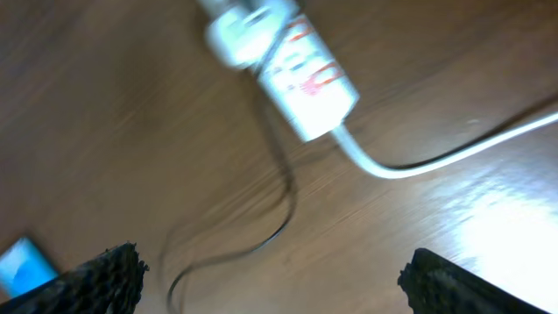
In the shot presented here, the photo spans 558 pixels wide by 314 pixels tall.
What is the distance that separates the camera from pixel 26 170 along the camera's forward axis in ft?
1.225

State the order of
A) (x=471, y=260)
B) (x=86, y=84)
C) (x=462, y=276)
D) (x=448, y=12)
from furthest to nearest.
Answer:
(x=86, y=84) → (x=471, y=260) → (x=448, y=12) → (x=462, y=276)

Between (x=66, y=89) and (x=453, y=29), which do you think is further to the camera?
(x=66, y=89)

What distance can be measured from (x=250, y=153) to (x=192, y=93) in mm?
99

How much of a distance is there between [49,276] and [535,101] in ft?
2.049

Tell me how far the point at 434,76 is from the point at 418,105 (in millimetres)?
34

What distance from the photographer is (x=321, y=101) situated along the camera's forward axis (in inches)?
11.62

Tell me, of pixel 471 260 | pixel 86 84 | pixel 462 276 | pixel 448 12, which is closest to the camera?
pixel 462 276

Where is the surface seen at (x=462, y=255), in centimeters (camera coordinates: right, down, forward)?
(21.0, 11.2, 32.3)

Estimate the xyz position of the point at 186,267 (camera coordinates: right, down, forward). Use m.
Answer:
(-0.119, 0.141, 0.363)

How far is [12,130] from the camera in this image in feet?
1.210

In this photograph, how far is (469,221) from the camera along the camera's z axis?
0.318 meters

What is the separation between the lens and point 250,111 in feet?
1.084

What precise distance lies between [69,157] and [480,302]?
17.25 inches

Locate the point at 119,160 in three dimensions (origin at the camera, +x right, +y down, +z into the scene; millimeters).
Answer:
(-202, 4, 356)

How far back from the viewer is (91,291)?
7.1 centimetres

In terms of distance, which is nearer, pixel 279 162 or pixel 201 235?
pixel 279 162

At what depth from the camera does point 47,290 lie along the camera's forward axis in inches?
2.43

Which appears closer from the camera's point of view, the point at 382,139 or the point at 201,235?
the point at 382,139

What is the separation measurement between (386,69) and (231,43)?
167mm

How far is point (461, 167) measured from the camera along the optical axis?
0.312m

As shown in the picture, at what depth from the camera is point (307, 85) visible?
11.57 inches

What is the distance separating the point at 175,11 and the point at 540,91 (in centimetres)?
40.5
